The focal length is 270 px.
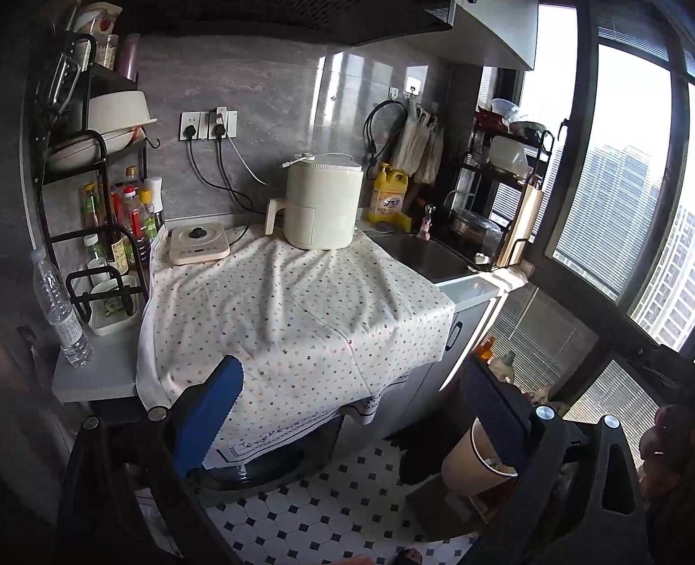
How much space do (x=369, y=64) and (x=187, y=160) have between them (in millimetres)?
709

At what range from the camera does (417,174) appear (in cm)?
105.3

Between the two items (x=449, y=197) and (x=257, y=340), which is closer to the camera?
(x=257, y=340)

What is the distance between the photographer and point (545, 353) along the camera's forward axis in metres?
0.914

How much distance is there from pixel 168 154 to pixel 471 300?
0.999 metres

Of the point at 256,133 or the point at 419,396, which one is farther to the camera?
the point at 419,396

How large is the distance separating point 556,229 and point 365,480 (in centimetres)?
135.1

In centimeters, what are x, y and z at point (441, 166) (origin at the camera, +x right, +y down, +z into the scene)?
(40.7, -50.0, 106.1)

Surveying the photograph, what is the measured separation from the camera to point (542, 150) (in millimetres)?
681

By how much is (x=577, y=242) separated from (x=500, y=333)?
0.550 meters

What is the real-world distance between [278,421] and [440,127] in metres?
1.192

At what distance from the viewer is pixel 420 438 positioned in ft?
4.115

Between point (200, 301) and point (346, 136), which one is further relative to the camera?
point (346, 136)

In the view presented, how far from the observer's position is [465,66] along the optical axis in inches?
32.40

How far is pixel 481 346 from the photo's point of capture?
108.6 centimetres

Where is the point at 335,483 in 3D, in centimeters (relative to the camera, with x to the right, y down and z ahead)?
(-5.7, 91.9, 100.4)

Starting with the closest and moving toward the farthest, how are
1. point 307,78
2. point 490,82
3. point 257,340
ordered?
point 257,340, point 307,78, point 490,82

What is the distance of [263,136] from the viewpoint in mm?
757

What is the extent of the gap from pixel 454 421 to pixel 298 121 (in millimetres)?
1516

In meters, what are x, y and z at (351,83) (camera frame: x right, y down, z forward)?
(0.012, -0.698, 0.778)

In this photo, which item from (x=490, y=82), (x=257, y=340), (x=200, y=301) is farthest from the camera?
(x=490, y=82)

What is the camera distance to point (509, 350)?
1.072m

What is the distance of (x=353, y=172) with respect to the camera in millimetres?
704
